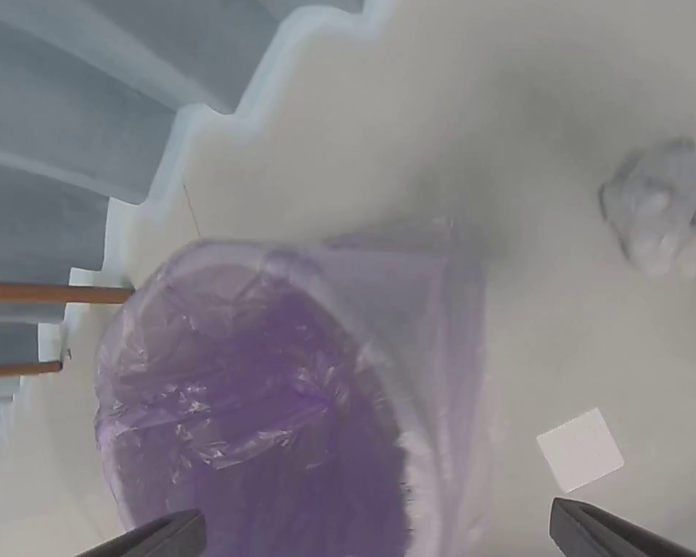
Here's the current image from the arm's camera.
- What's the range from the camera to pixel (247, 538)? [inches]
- I'd estimate 8.0 in.
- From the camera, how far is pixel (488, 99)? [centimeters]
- 37.7 cm or so.
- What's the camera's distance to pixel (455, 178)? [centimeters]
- About 38.3 cm from the camera.
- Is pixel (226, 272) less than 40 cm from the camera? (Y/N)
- Y
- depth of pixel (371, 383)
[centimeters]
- The depth is 13.2 cm.
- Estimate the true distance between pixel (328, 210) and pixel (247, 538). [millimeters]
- ~348 mm
